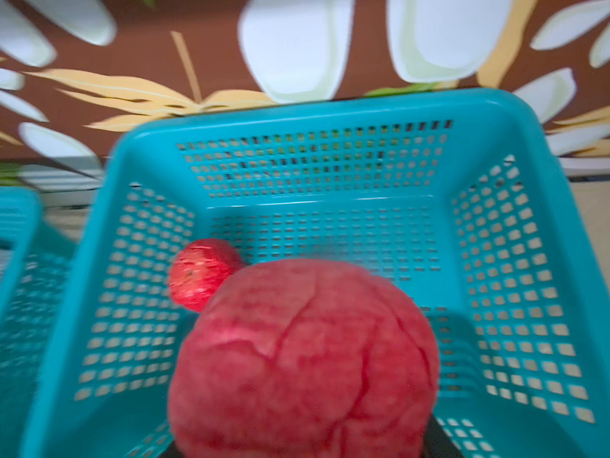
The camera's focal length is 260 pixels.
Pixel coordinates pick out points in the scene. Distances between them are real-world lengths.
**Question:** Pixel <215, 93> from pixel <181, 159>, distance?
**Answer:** 7.0 cm.

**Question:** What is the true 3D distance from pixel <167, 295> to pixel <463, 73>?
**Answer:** 32.7 cm.

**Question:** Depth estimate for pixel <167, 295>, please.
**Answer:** 26.0 cm.

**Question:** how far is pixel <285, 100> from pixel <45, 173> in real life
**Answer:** 35.7 cm.

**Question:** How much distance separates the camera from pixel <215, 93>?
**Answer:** 23.2 cm.

